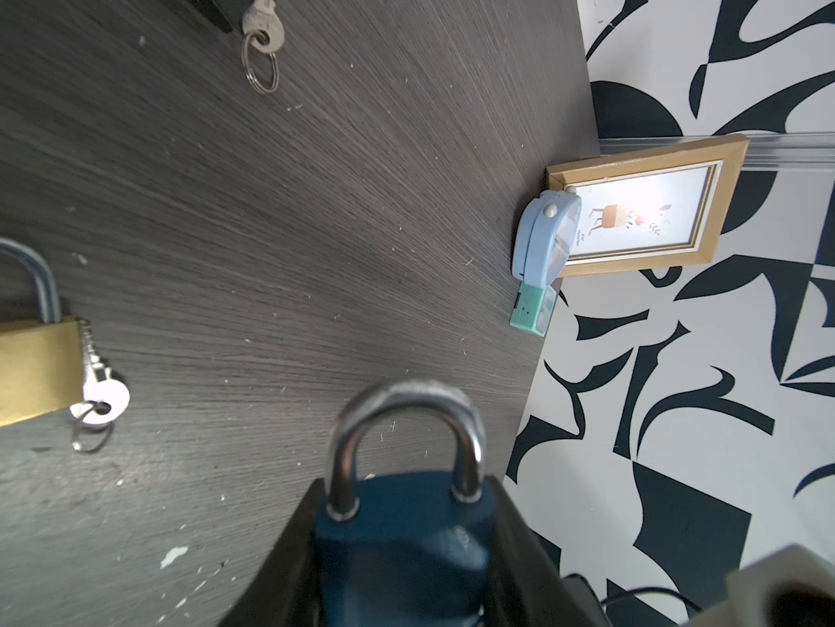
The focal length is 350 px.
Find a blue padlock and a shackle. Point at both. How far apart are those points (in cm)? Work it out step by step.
Blue padlock: at (404, 530), depth ≈ 7.3 cm
Shackle: at (352, 423), depth ≈ 6.8 cm
Gap in the image plane ≈ 2.4 cm
Depth gap = 7.3 - 6.8 = 0.5 cm
Straight-line distance = √(gap in the image plane² + depth gap²) = √(2.4² + 0.5²) = 2.5 cm
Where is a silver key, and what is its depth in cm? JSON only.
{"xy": [102, 388], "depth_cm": 12.6}
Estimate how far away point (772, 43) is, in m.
0.41
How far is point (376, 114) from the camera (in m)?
0.20
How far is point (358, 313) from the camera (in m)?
0.22
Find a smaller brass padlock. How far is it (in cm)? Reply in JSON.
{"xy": [18, 388], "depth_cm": 10.3}
